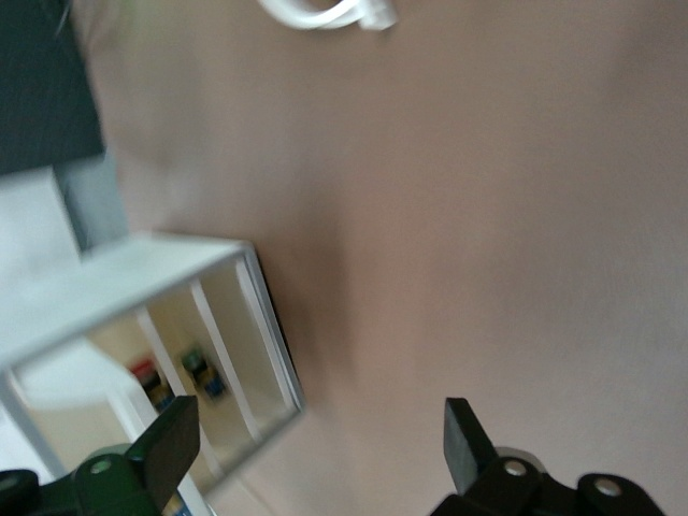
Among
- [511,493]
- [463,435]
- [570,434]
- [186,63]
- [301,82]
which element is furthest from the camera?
[186,63]

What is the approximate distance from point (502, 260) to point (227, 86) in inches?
13.38

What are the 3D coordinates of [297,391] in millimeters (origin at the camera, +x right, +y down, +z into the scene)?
(-74, 191, 613)

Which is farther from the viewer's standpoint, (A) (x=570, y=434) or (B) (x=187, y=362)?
(B) (x=187, y=362)

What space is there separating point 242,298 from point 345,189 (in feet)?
0.821

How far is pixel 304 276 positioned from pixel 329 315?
54 millimetres

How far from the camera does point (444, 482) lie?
47.3 centimetres

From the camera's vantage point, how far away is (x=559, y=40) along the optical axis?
0.761 feet

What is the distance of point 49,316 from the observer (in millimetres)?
447

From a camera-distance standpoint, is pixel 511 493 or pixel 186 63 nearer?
pixel 511 493

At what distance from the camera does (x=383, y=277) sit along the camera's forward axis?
40.6cm

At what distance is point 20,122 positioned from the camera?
26.44 inches

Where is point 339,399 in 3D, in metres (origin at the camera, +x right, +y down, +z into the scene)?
(-0.011, 0.183, 0.557)

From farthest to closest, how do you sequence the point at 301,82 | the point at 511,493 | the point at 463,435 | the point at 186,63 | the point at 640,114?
the point at 186,63, the point at 301,82, the point at 640,114, the point at 463,435, the point at 511,493

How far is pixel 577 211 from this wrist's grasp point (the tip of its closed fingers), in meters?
0.207

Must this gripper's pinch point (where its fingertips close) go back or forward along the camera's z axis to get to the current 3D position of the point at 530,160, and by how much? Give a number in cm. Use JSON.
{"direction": "forward", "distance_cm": 10.5}

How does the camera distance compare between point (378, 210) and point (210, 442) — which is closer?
point (378, 210)

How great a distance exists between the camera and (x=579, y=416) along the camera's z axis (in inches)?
12.62

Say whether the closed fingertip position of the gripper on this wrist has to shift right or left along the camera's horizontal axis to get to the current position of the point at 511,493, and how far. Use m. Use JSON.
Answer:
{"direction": "right", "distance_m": 0.048}

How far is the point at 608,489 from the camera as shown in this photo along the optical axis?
3.71 inches

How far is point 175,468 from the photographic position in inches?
5.14

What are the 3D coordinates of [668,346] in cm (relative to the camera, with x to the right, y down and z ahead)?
(20.0, 5.3, 25.8)

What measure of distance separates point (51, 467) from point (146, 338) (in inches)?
5.58

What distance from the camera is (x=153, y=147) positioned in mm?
629

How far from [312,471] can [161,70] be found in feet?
2.175

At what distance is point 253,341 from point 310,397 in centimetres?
11.7

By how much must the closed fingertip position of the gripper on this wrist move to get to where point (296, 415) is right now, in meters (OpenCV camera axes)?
(-0.066, 0.166, 0.457)
